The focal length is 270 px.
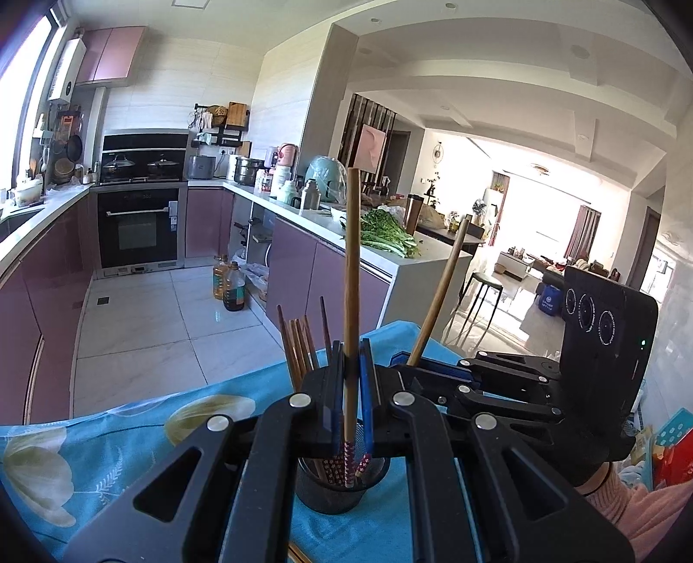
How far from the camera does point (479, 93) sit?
7.259 ft

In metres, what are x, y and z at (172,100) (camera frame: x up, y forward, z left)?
(1.700, 1.670, 1.672)

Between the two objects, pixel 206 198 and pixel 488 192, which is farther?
pixel 488 192

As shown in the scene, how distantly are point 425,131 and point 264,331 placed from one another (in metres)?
4.28

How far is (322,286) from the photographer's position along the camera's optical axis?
1.09 metres

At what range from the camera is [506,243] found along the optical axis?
5074 mm

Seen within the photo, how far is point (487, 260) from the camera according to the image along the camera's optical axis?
4.50 m

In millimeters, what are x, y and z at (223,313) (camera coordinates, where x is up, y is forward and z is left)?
(-230, 1672, 859)

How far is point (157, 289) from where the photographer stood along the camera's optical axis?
1672mm

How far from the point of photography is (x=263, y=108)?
2.04 meters

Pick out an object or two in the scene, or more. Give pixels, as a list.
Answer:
- mesh cup [342,485]

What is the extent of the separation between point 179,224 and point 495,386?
7.725ft

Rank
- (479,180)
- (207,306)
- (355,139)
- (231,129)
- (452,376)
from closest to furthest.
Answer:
(452,376), (207,306), (231,129), (355,139), (479,180)

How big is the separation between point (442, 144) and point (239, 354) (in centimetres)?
485.0

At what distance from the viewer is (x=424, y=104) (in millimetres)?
3256

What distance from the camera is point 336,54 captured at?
1422 millimetres

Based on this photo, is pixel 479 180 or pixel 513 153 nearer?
pixel 513 153

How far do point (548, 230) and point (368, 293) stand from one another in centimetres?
541.4
